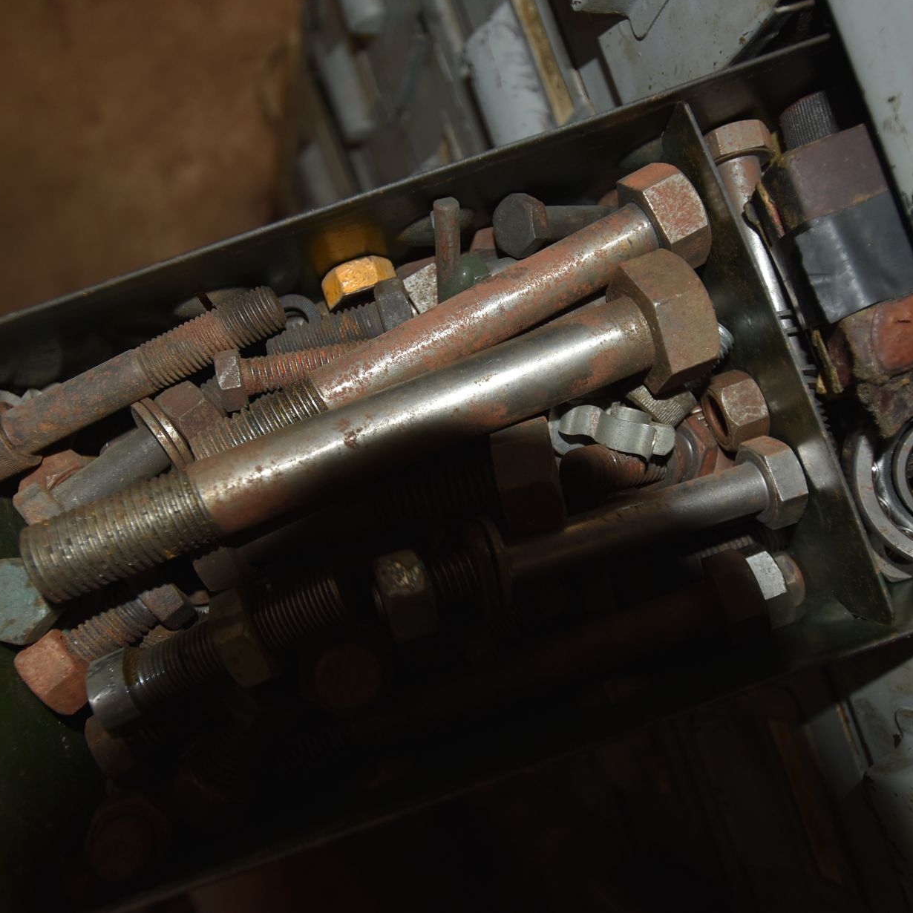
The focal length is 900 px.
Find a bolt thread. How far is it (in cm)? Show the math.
Pixel: (116, 537)
Edges: (27, 570), (203, 504)
Apparent size = sqrt((203 - 27)^2 + (570 - 504)^2) = 188 px
Physical size ≈ 4.5 cm
Distance from the camera = focal length * physical size / apparent size = 900 * 4.5 / 188 = 21.5 cm
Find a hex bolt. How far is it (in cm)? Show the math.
Pixel: (386, 431)
Edges: (27, 568), (705, 300)
Apparent size = sqrt((705 - 27)^2 + (568 - 300)^2) = 729 px
Physical size ≈ 17.5 cm
Distance from the camera = focal length * physical size / apparent size = 900 * 17.5 / 729 = 21.6 cm
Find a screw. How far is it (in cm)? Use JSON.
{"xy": [107, 386], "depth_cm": 24.2}
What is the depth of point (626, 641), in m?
0.23
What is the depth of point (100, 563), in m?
0.22
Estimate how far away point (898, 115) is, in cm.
19.1
